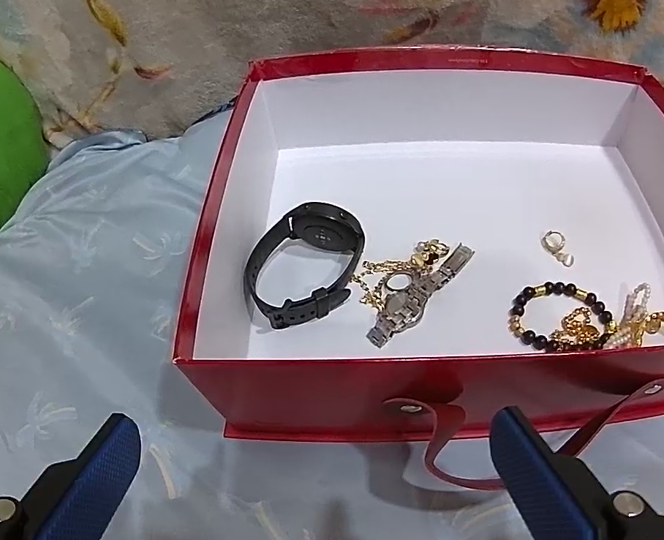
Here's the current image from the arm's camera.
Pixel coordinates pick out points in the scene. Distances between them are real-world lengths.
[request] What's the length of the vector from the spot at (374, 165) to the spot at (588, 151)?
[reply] 0.197 m
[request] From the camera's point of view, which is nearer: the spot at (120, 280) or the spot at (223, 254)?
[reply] The spot at (223, 254)
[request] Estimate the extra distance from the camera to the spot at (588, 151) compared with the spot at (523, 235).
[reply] 0.046 m
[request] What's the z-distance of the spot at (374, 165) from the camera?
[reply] 0.355 m
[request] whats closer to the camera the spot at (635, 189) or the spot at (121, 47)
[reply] The spot at (635, 189)
